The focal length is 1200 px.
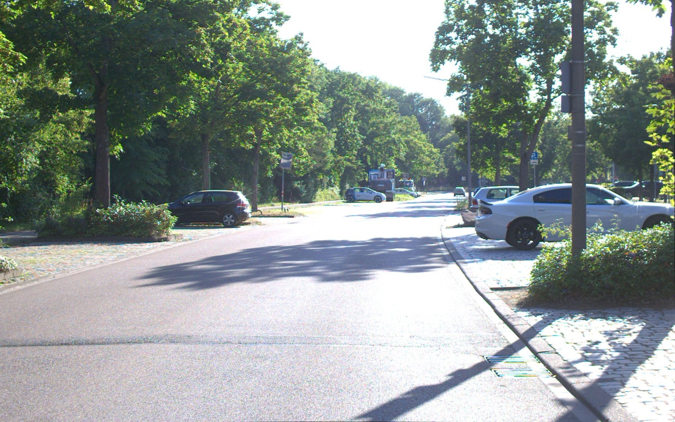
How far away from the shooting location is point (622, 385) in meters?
9.49

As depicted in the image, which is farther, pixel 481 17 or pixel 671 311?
pixel 481 17

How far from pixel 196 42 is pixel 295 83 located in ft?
65.8

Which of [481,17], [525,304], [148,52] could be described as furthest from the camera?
[481,17]

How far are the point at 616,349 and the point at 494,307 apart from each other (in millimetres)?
4547

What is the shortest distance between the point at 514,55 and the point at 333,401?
110ft

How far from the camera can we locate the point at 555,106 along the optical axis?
1756 inches

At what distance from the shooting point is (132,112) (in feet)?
120

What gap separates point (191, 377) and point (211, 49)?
24928mm

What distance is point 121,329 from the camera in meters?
13.5

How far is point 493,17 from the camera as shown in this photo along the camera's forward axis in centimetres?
4257

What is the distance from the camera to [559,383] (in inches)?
395

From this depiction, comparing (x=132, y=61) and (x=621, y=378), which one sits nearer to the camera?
(x=621, y=378)

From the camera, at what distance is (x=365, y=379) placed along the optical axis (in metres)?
10.00

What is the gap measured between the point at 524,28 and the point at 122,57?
1518cm

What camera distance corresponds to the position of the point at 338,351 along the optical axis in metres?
11.8

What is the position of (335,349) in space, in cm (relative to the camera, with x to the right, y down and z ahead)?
(0, 140, 1193)

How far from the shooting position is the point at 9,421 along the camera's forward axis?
26.6 feet

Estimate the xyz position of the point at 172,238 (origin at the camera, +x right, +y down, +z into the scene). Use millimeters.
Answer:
(-4749, 927, 35193)

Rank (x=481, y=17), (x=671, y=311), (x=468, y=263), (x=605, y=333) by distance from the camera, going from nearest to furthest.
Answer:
(x=605, y=333) → (x=671, y=311) → (x=468, y=263) → (x=481, y=17)

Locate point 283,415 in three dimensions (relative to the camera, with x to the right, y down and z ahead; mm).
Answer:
(-360, 1437, 8366)

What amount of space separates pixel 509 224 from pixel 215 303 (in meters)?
12.8

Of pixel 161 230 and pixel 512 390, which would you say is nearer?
pixel 512 390
